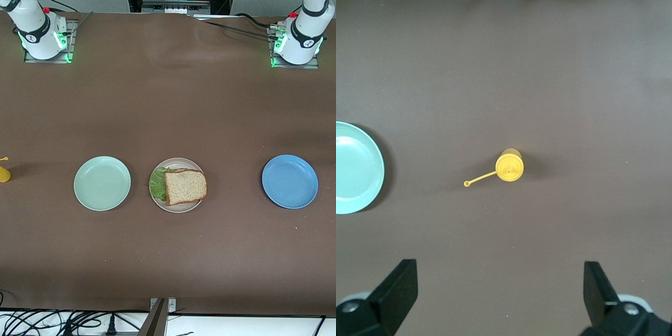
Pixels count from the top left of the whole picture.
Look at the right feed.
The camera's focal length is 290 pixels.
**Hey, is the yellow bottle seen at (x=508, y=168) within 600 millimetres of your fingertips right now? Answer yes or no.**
Yes.

